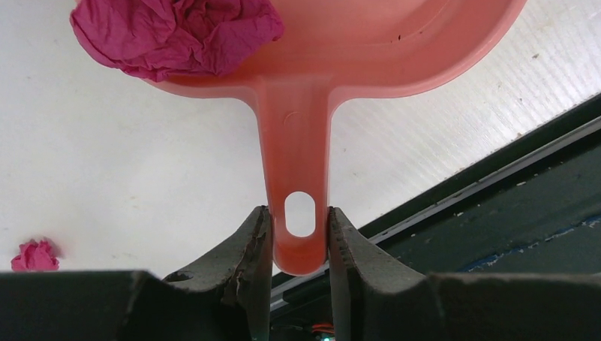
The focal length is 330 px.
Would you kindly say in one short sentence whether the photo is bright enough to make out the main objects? Yes, the lighting is bright enough to see the main objects clearly.
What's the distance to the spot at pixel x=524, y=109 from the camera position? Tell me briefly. Depth: 6.9 in.
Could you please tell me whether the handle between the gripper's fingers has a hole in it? Yes, it does.
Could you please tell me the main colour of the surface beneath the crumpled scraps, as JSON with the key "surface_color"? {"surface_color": "white"}
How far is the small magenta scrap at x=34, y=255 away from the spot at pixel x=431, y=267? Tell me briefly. Approximately 14.6 in.
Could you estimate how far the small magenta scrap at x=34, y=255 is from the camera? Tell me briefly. Maybe 12.4 in.
